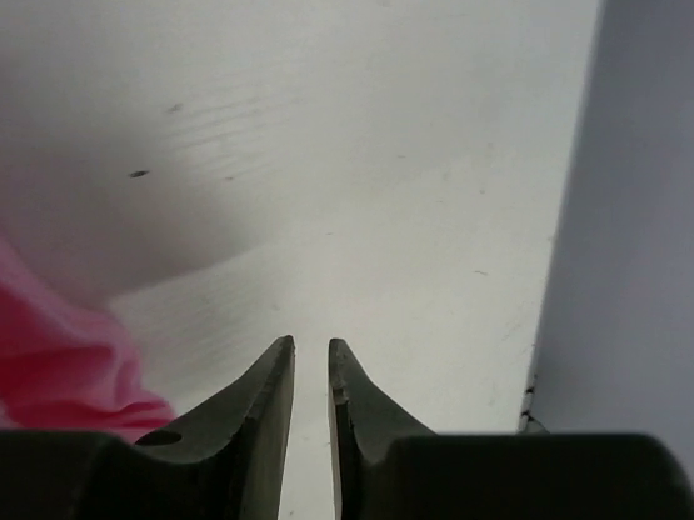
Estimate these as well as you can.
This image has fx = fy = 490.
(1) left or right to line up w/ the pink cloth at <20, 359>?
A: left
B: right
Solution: A
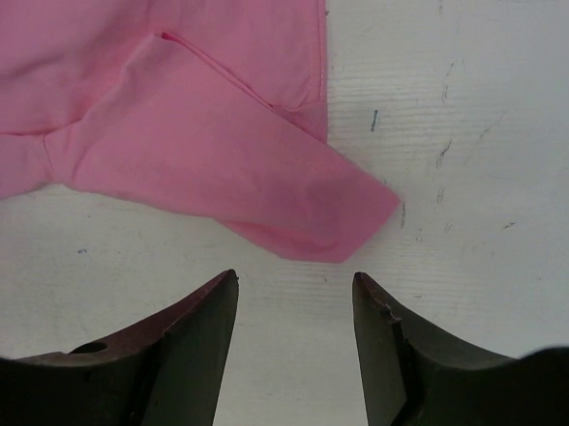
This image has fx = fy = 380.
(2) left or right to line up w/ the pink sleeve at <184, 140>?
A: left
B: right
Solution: A
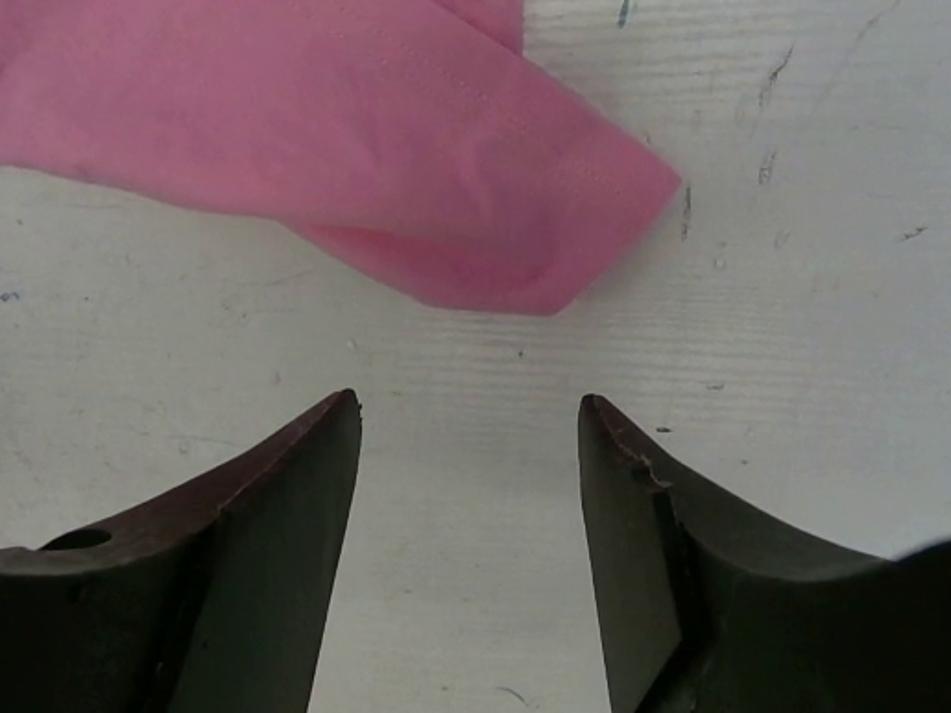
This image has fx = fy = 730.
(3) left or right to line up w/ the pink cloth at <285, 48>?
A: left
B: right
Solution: A
